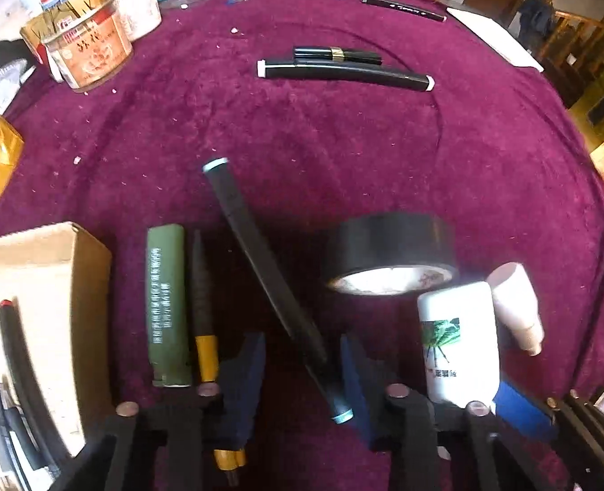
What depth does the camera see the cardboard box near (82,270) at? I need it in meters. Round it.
0.10 meters from the camera.
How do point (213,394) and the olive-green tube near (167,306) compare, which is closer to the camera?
Point (213,394) sits closer.
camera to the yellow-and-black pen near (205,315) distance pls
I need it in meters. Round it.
It's about 0.12 meters away.
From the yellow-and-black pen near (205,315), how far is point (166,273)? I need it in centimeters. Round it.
~3 centimeters
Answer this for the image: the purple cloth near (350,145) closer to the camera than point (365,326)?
no
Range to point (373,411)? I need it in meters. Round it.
Approximately 0.07 meters.
